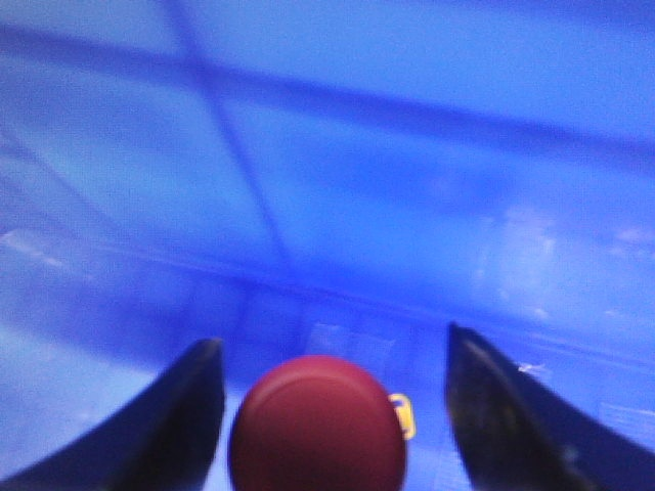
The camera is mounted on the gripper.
Query: Q: how far are the fingertips from the red blob?
Result: The red blob is 1.7 cm away.
